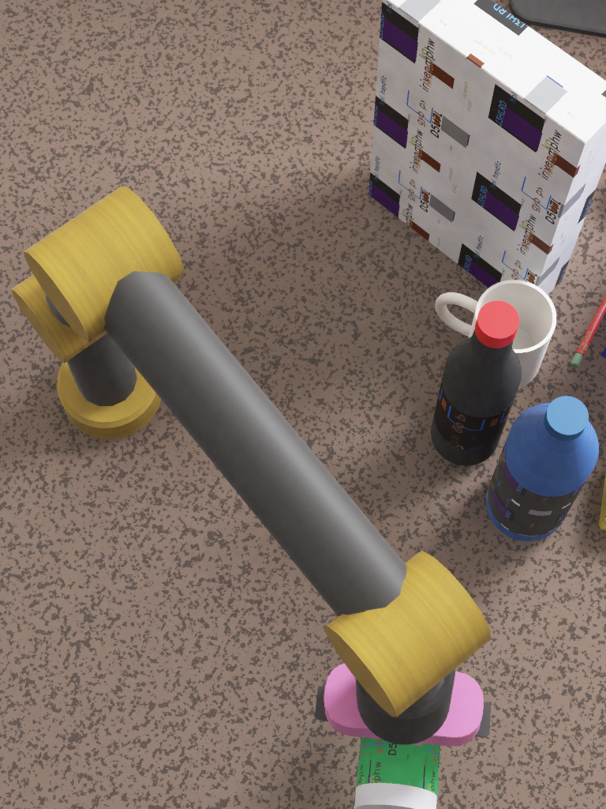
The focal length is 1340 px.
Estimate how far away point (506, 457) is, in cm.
102.7
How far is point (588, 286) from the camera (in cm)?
122.3
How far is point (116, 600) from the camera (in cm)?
111.8
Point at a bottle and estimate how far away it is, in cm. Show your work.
Pixel: (478, 388)
Edges: (443, 370), (515, 394)
Size in pixels = √((515 − 443)² + (394 − 370)²) = 76 px
Actual size ≈ 5.8 cm
Depth = focal length × actual size / size in pixels = 1340 × 5.8 / 76 = 102.3 cm
